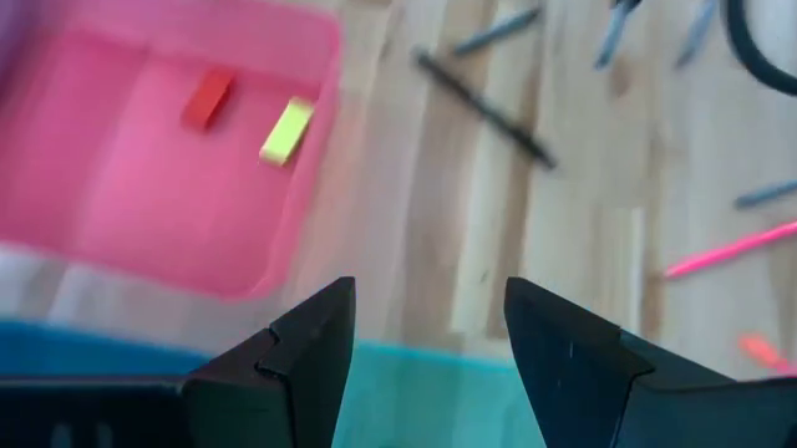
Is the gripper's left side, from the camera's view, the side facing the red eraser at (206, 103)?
yes
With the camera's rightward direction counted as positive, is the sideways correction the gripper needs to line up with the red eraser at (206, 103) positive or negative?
negative
